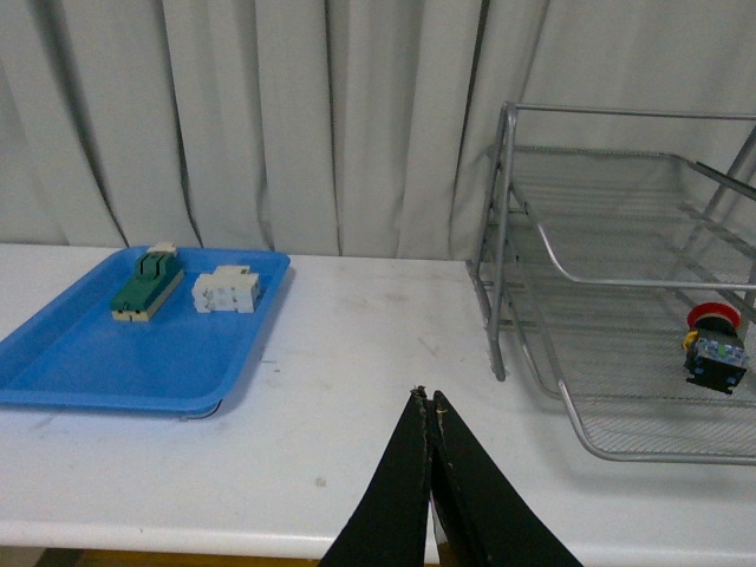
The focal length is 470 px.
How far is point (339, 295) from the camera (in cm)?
66.1
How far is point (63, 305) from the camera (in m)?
0.57
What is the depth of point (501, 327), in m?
0.58
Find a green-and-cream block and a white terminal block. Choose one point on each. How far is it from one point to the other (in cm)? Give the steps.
Green-and-cream block: at (145, 285), depth ≈ 60.9 cm
White terminal block: at (223, 289), depth ≈ 59.8 cm
Difference across the image ≈ 10.6 cm
Depth difference = 60.9 − 59.8 = 1.1 cm
Straight-line distance = √(difference across the image² + depth difference²) = √(10.6² + 1.1²) = 10.7 cm
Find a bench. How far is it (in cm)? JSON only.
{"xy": [356, 356], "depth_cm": 54.1}
